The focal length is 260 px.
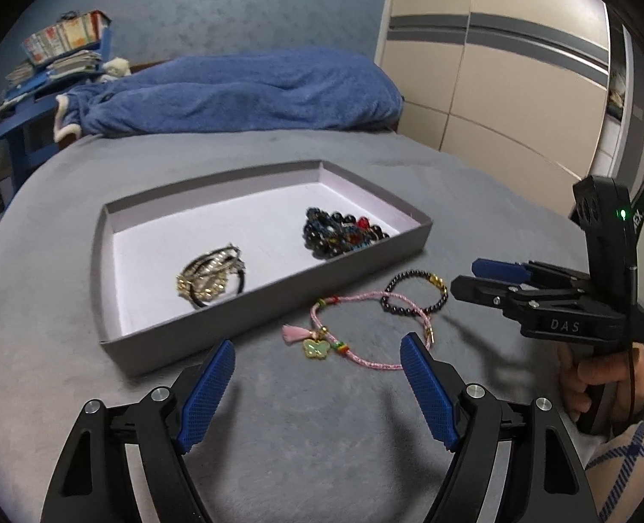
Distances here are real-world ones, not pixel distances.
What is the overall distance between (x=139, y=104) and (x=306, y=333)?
963mm

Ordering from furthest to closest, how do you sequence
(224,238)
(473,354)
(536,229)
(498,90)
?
(498,90) > (536,229) > (224,238) > (473,354)

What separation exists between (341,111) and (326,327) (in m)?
0.940

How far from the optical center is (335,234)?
231 mm

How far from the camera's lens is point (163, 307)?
158 millimetres

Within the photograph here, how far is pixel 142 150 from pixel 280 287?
2.019 feet

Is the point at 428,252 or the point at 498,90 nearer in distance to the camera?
the point at 428,252

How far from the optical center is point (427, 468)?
96 millimetres

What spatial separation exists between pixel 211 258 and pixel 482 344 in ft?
0.734

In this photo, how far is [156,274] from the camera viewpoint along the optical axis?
0.182m

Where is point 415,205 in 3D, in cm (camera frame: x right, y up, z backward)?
(14.2, 8.6, -37.7)

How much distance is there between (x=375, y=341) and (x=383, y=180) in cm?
35.7

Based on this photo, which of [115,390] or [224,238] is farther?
[224,238]

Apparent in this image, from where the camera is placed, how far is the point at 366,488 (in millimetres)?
88

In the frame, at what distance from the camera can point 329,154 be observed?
0.553 meters

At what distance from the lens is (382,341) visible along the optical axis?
16.6cm

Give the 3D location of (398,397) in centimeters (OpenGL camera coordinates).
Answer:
(4.4, -7.8, -13.3)

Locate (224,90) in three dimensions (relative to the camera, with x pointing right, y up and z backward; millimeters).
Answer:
(-339, 607, -741)

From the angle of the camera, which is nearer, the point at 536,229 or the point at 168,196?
the point at 168,196

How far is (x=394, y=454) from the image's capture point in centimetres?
10.4

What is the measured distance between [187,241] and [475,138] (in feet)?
4.972

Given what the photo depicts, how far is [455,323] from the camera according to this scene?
18.6cm

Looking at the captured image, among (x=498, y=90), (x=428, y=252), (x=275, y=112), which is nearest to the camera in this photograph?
(x=428, y=252)
